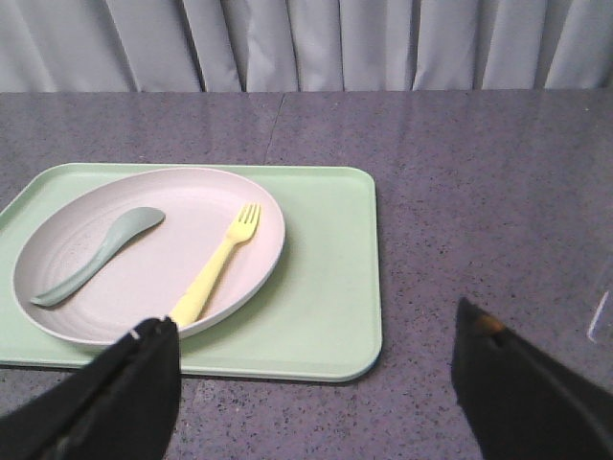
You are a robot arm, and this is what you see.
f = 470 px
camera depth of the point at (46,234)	429 mm
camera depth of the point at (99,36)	716 mm
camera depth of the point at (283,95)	714 mm
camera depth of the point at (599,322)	360 mm
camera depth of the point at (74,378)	85 mm
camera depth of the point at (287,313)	376 mm
